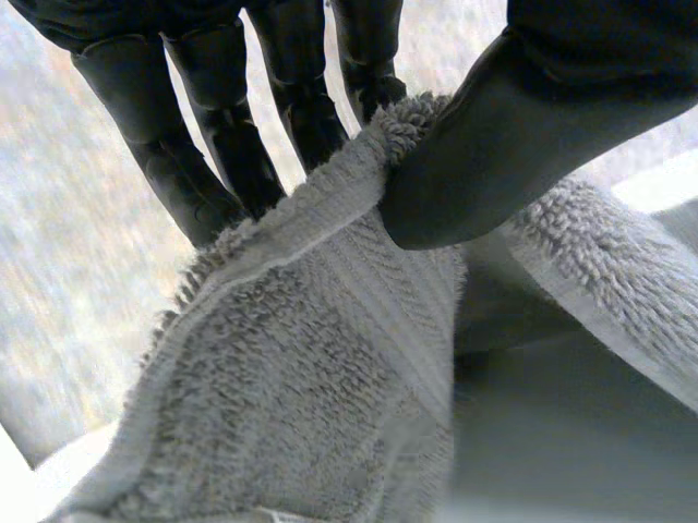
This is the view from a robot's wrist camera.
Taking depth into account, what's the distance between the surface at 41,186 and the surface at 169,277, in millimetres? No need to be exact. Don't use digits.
One hundred eighty-six millimetres.
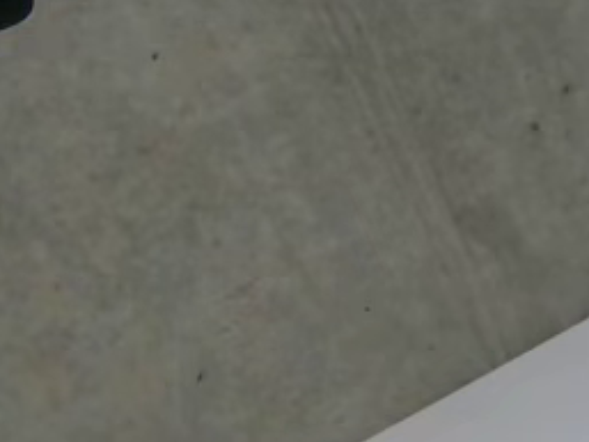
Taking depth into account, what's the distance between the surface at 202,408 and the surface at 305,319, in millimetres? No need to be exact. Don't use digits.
Ninety-eight millimetres.
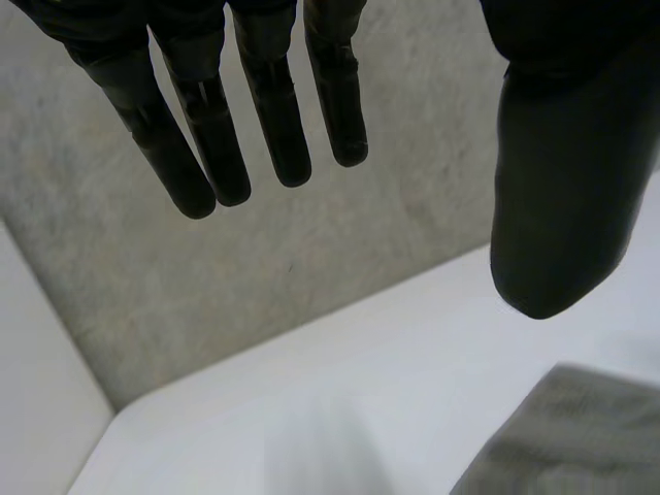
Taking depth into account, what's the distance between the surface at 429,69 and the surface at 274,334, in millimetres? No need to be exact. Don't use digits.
Five hundred ten millimetres.
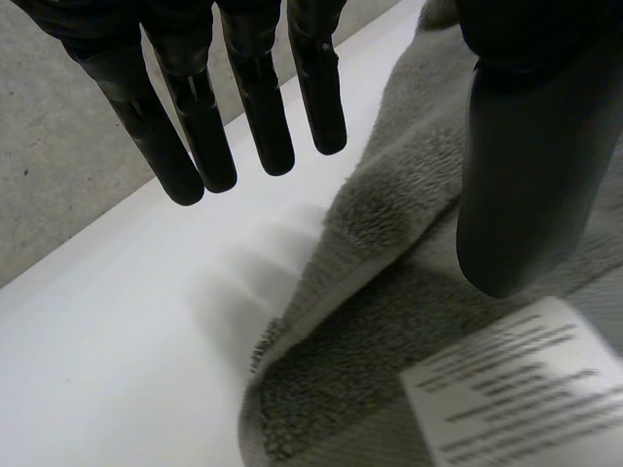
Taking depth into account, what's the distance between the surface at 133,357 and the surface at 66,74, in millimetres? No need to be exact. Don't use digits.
Four hundred fifty-eight millimetres.
